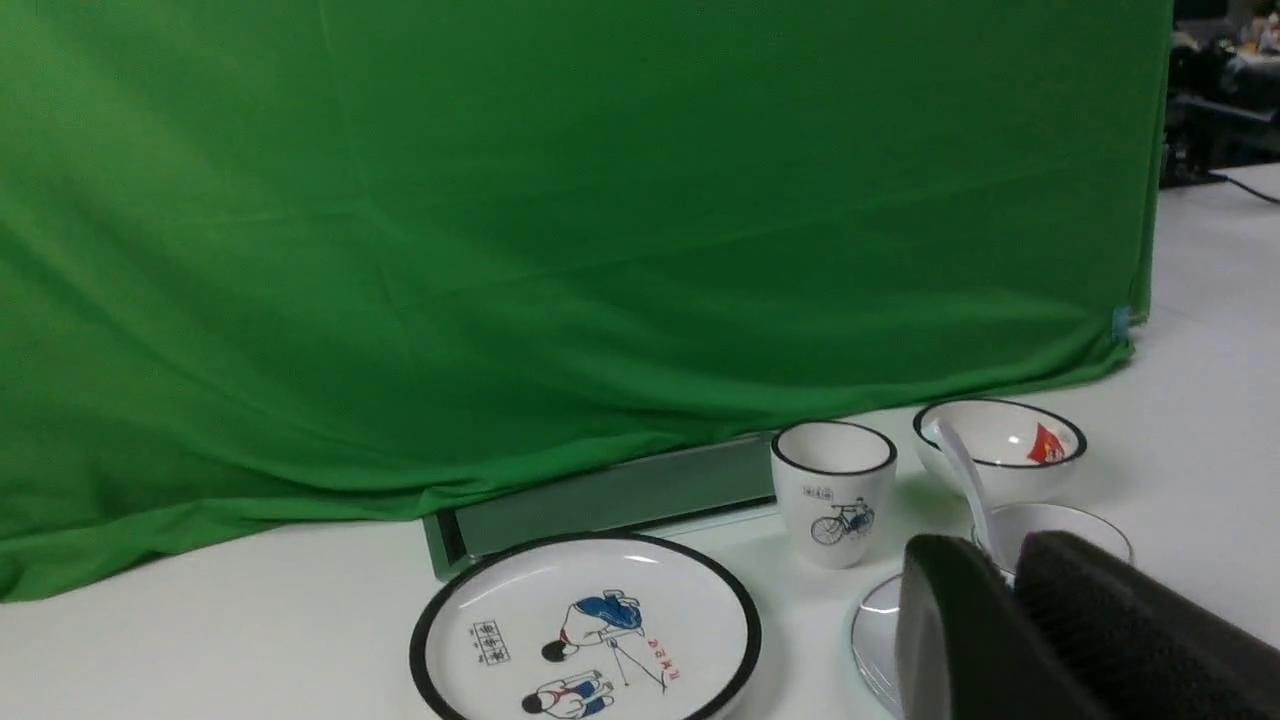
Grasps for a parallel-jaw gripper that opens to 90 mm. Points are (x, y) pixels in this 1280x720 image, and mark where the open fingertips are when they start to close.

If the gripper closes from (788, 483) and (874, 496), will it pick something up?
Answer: No

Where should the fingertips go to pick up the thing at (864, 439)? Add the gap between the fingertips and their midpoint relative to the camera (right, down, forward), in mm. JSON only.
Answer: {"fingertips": [[760, 482], [904, 495]], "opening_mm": 90, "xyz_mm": [121, 76, 581]}

